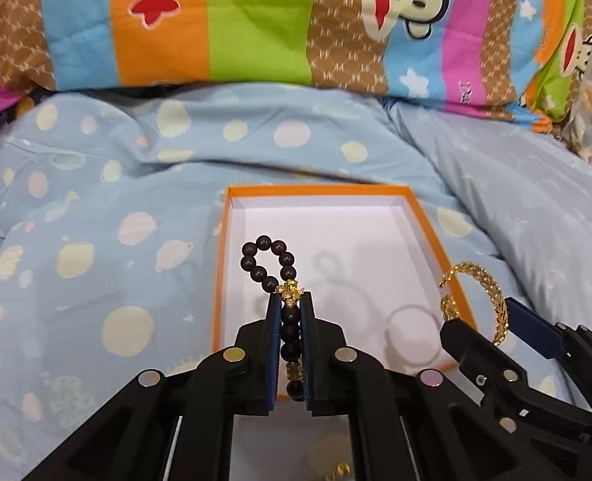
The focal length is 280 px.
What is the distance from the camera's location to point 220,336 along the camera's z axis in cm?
19.9

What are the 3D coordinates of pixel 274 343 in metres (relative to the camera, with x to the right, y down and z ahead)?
(-0.007, 0.033, 0.086)

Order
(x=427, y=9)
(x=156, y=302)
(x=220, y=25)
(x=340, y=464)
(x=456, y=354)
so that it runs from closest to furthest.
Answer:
(x=456, y=354), (x=340, y=464), (x=156, y=302), (x=220, y=25), (x=427, y=9)

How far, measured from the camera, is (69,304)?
0.197 metres

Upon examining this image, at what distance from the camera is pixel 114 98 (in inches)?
13.31

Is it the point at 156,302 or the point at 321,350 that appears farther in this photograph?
the point at 156,302

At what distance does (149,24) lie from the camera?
0.242 meters

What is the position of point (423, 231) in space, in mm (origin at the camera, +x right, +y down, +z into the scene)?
(136, -9, 276)

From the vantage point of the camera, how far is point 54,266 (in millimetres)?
219

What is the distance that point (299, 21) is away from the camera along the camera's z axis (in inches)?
12.06

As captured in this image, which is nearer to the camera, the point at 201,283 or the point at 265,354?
the point at 265,354

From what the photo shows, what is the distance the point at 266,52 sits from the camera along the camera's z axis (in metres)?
0.328

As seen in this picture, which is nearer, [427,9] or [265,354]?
[265,354]

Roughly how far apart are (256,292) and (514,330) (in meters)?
0.201

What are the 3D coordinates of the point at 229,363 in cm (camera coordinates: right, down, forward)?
(-1.9, 3.5, 7.3)

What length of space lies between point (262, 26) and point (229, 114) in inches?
5.53

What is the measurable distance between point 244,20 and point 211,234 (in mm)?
297

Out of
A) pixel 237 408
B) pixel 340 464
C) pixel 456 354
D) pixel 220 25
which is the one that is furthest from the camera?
pixel 220 25

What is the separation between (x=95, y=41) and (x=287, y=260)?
0.401 m

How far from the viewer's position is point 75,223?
0.259 meters

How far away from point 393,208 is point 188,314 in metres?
0.245

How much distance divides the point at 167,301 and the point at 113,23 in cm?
36.2

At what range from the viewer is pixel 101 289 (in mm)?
215
